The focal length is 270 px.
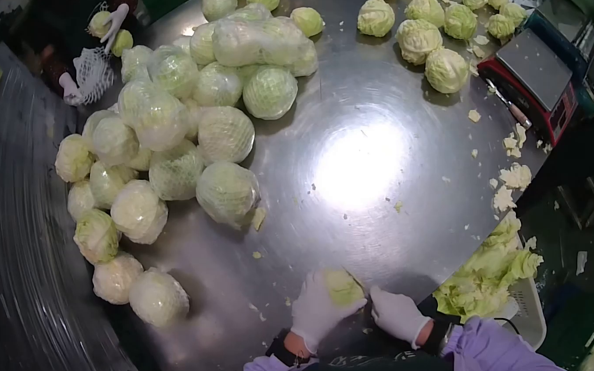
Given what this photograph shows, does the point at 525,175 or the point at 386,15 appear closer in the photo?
the point at 525,175

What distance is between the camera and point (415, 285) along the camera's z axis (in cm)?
49.7

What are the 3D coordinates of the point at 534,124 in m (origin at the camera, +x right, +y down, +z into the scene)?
(0.670, -0.163, 0.530)

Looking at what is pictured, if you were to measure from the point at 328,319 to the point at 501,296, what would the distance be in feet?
2.633

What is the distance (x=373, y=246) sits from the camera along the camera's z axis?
536 millimetres

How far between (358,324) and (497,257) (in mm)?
519

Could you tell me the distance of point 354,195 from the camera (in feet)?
1.871

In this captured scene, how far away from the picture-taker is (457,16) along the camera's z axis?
0.573 metres

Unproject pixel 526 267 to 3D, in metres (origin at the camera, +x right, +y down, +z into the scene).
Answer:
(0.752, 0.301, 0.628)

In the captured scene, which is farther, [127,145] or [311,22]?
[311,22]

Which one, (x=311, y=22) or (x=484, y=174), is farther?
(x=311, y=22)

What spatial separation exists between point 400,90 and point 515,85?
0.343 meters

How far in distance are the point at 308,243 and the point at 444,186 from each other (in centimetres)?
33.1

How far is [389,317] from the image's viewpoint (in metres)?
0.387

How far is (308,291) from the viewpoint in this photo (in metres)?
0.439

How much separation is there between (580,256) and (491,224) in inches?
60.99

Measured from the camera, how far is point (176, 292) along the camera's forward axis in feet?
1.621

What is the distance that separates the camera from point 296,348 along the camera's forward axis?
0.367m

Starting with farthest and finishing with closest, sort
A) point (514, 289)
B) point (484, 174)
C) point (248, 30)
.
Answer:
1. point (514, 289)
2. point (484, 174)
3. point (248, 30)

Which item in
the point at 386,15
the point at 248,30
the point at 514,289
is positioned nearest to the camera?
the point at 248,30

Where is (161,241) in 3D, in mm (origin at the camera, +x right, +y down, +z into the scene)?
(-356, 149, 633)

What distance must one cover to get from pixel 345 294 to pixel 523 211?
1.423m

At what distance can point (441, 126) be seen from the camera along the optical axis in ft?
1.913
